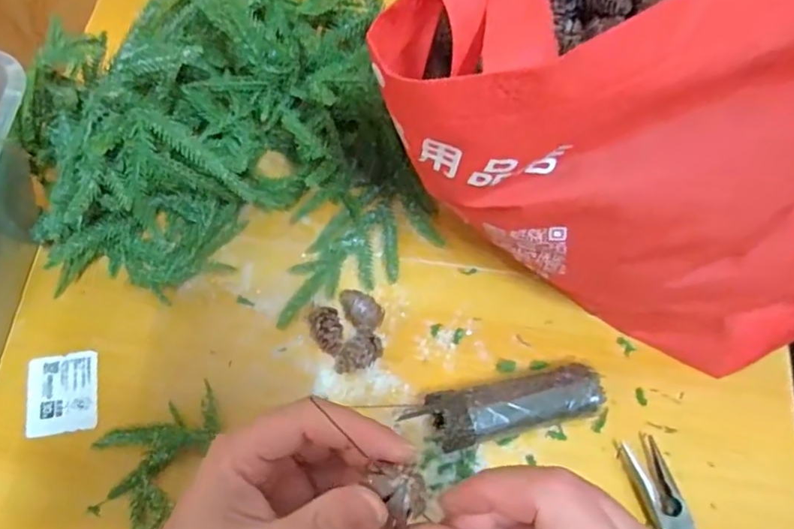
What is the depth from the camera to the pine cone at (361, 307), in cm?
42.0
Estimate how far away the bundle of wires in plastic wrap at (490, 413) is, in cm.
38.5
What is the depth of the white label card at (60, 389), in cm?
41.5
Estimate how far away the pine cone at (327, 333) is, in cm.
41.4
